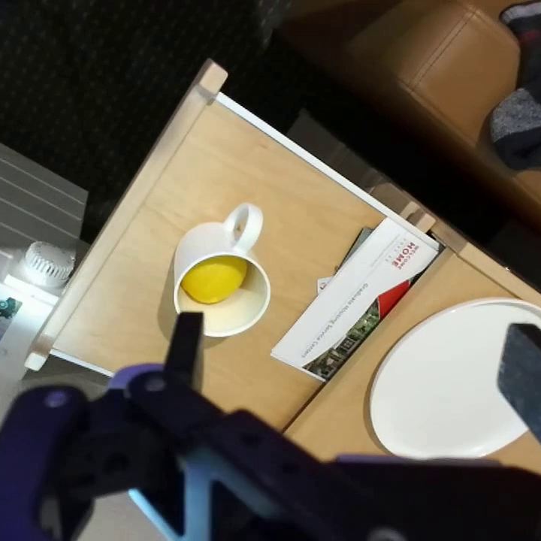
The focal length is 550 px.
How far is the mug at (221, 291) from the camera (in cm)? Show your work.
True size ~ 12.0 cm
Edge pixels: (214, 223), (226, 335)
Size in pixels = sqrt((226 - 214)**2 + (335 - 223)**2) = 113 px
Distance from the camera = focal length * true size / size in pixels = 550 * 12.0 / 113 = 58.4 cm
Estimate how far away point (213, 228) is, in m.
0.586
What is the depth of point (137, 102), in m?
1.231
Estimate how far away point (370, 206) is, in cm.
62.4
